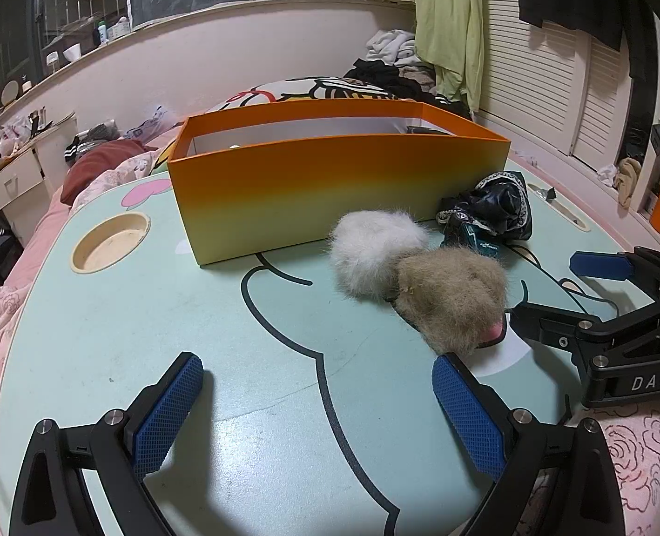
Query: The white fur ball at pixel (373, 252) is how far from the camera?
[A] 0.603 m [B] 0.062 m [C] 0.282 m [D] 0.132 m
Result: D
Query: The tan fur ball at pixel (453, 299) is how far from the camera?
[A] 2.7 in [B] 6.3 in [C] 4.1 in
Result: C
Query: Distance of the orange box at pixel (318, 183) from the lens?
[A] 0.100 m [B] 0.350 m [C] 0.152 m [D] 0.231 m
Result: C
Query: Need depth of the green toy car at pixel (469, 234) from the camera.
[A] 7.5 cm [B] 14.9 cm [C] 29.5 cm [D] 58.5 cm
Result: B
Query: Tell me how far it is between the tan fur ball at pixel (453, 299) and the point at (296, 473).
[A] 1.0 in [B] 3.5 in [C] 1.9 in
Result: B
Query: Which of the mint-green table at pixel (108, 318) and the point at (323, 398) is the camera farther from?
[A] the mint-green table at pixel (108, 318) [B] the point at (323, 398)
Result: A
